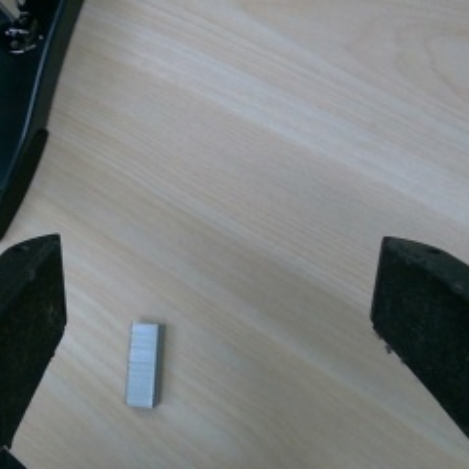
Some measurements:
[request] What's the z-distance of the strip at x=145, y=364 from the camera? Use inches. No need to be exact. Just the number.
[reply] 7
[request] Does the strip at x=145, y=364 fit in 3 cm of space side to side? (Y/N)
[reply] Y
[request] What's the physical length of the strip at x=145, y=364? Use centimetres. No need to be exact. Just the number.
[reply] 3
